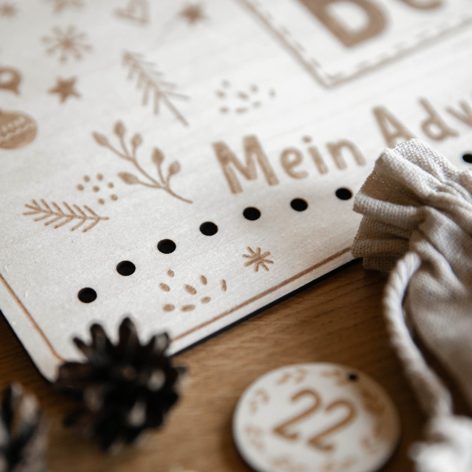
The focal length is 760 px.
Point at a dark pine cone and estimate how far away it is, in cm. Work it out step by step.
Location: (120, 384)
Endpoints: (80, 431), (165, 332)
Apparent size = √((165 - 80)² + (431 - 332)²) = 130 px
True size ≈ 3.8 cm
Depth = focal length × true size / apparent size = 760 × 3.8 / 130 = 22.2 cm
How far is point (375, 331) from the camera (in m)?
0.26
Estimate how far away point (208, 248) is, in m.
0.27
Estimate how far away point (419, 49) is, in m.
0.33
